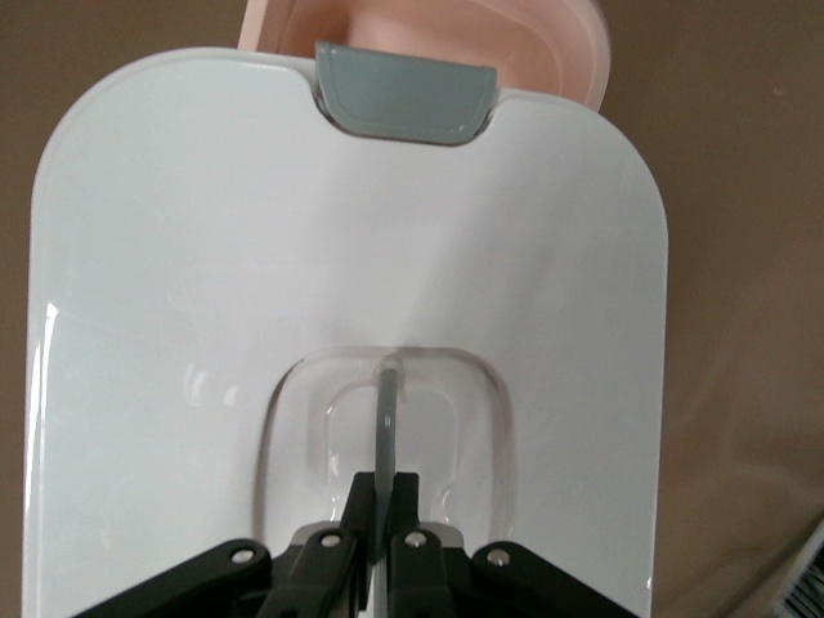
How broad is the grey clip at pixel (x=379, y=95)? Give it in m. 0.027 m.
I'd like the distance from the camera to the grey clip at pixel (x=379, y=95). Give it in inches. 6.7 in.
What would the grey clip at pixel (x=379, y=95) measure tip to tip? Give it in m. 0.059 m.
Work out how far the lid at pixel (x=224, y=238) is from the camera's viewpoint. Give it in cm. 17.3 cm.
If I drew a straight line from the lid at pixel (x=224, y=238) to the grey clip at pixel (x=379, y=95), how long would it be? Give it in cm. 7.2 cm.
